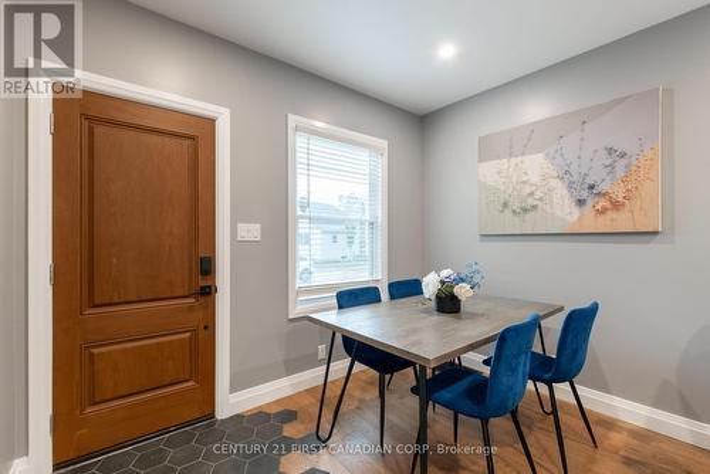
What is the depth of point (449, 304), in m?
2.123
